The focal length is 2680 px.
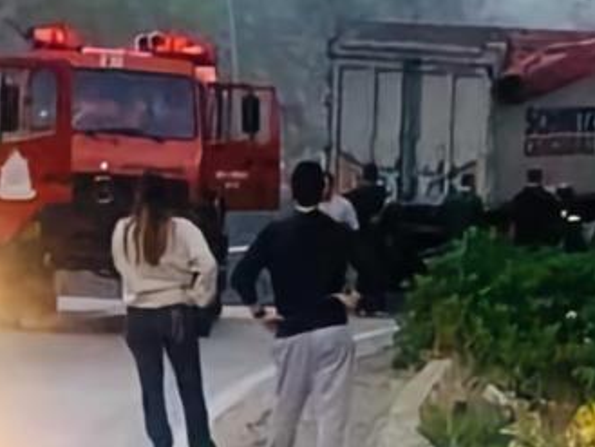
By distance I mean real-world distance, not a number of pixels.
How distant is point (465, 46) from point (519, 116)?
1.10 meters

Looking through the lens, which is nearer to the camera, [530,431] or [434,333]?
[530,431]

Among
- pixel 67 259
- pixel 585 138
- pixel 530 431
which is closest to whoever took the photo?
pixel 530 431

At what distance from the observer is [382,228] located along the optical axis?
3193 centimetres

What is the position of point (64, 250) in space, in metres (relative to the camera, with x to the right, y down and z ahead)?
(-2.30, 0.27, 26.38)

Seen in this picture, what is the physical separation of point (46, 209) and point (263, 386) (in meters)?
6.18

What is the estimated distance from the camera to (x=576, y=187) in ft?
106

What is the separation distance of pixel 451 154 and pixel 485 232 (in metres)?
9.22

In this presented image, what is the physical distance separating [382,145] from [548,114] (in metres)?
2.07

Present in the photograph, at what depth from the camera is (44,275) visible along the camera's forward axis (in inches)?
1054

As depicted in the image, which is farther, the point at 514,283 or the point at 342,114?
the point at 342,114

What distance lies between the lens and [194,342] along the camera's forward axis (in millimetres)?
13598

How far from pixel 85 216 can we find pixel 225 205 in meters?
2.76

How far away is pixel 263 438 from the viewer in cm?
1647

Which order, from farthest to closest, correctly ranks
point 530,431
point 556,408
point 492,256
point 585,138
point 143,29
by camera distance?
point 143,29 > point 585,138 > point 492,256 > point 556,408 > point 530,431

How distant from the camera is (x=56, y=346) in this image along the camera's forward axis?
24.8m

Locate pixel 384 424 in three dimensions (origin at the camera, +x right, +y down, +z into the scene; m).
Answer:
(0.47, 1.09, 14.63)

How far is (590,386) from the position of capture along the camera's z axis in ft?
61.9

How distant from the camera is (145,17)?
5510cm

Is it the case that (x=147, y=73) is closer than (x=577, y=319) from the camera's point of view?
No

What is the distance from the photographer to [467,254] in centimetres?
2144

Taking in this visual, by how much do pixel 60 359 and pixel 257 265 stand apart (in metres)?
10.7

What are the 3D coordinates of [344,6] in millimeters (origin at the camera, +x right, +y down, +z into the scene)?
(1126, -5182, 64058)
